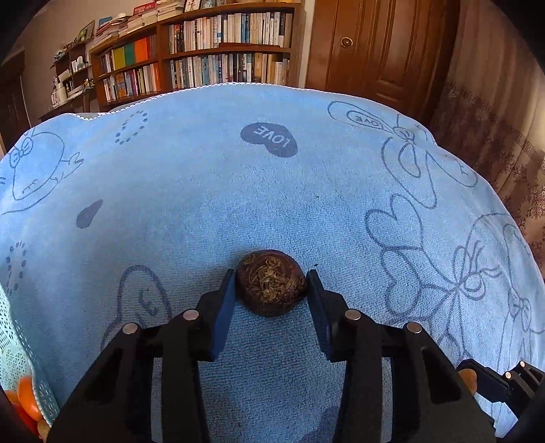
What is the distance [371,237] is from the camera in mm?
155

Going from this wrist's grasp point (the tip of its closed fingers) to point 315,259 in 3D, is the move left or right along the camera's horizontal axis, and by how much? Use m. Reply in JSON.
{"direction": "right", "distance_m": 0.031}

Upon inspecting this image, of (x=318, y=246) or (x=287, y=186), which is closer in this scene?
(x=318, y=246)

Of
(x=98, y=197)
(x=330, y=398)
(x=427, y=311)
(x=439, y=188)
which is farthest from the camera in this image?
(x=439, y=188)

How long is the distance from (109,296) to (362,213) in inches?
8.17

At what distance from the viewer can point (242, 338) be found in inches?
4.13

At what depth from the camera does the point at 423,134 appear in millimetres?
310

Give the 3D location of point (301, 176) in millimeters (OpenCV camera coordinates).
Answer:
(29, -44, 193)

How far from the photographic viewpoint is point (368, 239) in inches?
6.06

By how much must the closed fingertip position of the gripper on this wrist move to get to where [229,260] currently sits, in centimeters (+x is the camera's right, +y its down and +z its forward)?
(-2.7, -1.1, 0.3)

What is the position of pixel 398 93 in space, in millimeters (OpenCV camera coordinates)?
(783, -790, 917)

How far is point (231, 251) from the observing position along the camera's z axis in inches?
5.42

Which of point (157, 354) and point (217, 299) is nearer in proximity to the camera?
point (157, 354)

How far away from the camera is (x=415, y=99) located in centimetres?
89.5

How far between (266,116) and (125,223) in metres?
0.230

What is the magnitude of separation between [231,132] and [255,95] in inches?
4.51

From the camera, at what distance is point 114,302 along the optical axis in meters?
0.103

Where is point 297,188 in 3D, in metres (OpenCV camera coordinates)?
(0.024, -0.030, 0.181)

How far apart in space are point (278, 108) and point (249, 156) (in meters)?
0.138

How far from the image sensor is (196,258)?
132mm

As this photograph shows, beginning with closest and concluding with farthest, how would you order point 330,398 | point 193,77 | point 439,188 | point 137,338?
point 137,338, point 330,398, point 439,188, point 193,77

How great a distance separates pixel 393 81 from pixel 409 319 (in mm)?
1353

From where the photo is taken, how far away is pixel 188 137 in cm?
22.7

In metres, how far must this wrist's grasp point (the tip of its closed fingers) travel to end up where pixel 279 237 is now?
0.031

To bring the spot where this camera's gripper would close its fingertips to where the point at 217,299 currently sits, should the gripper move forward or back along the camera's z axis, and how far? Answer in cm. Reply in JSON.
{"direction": "back", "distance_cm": 3.7}
